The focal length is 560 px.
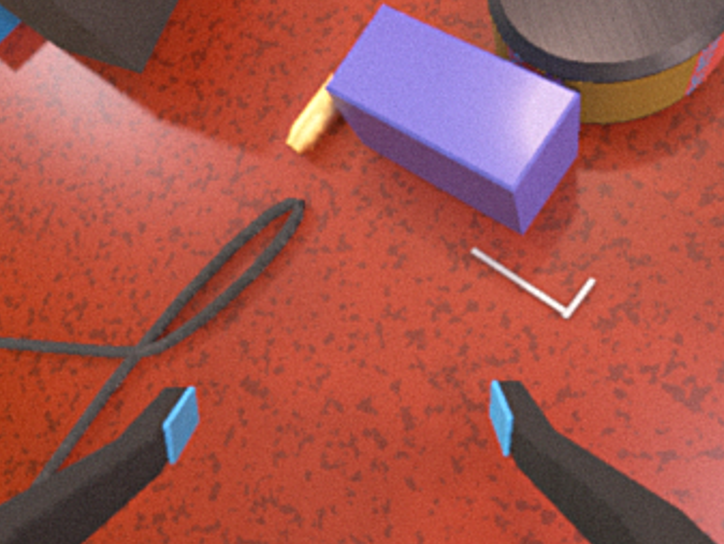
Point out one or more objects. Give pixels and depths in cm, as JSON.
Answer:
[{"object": "plug", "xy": [312, 123], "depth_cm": 23.5}, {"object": "hex key", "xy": [536, 291], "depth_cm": 19.5}, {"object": "block", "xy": [458, 117], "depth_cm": 17.9}]

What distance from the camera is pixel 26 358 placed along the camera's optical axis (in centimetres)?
26.9

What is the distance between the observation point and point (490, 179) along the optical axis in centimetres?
17.1

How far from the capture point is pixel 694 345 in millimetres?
176

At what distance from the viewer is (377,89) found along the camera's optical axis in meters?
0.191

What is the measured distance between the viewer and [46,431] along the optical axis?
255 mm

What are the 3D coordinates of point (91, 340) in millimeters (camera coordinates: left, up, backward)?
(119, -31, -260)

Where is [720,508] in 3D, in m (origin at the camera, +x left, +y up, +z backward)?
(-0.111, -0.073, -0.162)

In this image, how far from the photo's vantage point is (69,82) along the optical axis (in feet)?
1.004

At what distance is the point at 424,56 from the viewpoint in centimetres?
18.8

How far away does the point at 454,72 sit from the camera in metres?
0.183
